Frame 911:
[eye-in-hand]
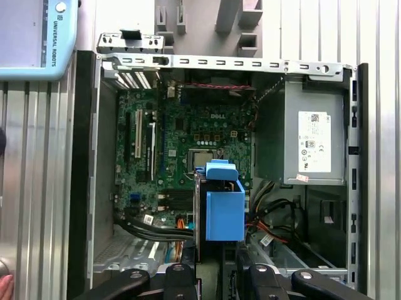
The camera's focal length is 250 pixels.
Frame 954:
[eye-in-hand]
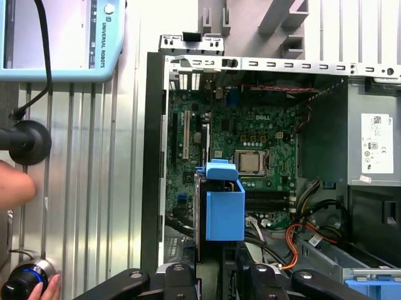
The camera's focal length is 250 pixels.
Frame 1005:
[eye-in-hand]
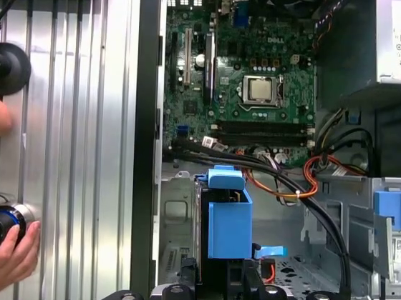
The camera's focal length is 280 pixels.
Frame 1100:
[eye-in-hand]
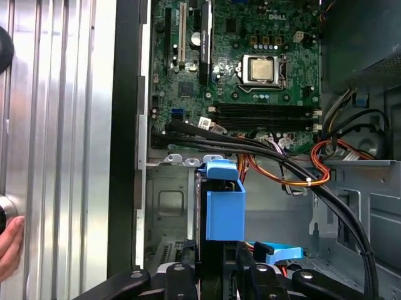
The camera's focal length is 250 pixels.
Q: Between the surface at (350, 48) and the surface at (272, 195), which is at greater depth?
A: surface at (272, 195)
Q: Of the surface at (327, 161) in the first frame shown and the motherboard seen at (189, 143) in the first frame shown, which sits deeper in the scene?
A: motherboard seen at (189, 143) in the first frame shown
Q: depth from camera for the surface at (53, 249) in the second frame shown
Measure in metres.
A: 0.449
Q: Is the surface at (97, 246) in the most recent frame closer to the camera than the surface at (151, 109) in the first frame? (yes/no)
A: Yes
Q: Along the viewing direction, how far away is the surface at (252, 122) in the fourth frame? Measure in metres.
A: 0.349
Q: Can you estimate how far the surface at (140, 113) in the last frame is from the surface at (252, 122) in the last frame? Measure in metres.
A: 0.193
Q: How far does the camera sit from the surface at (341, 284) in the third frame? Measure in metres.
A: 0.312
